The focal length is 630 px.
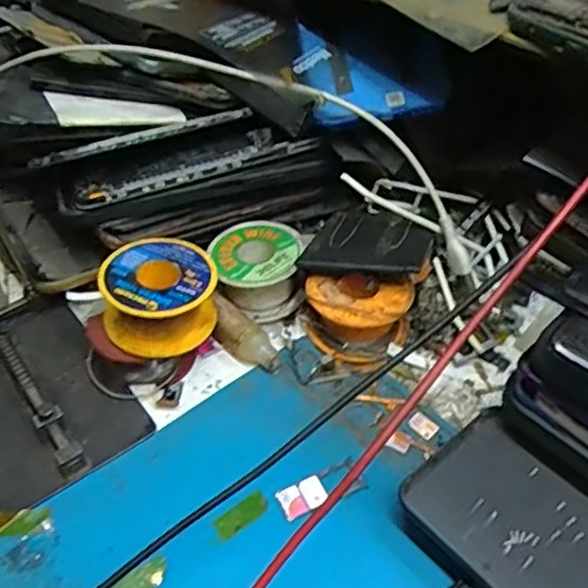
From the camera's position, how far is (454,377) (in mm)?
319

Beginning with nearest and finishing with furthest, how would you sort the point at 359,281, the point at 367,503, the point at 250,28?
the point at 367,503
the point at 359,281
the point at 250,28

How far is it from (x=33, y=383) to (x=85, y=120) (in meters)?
0.153

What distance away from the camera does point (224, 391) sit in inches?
12.27

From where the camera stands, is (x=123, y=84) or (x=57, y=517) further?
(x=123, y=84)

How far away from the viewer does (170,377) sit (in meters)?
0.315

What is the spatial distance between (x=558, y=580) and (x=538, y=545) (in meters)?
0.013

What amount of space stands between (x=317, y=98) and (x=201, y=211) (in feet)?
0.299

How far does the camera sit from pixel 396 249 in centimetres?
32.1

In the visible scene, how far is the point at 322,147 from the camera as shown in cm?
36.3

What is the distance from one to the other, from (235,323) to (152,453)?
0.076 meters

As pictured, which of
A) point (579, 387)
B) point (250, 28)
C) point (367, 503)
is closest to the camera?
point (579, 387)

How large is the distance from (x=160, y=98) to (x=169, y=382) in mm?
180

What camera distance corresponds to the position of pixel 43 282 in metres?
0.338

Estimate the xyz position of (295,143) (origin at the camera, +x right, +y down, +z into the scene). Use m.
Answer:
(0.001, -0.087, 0.358)

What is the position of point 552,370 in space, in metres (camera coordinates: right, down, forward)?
(0.100, 0.030, 0.253)

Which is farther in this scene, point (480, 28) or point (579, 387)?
point (480, 28)

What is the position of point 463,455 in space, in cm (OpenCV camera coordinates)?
(7.1, 6.8, 27.5)

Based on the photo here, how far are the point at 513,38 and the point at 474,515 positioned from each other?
203 mm

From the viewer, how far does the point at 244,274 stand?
1.084 feet

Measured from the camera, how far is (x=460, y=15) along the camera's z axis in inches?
11.29

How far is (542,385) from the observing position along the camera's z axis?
26.2 cm
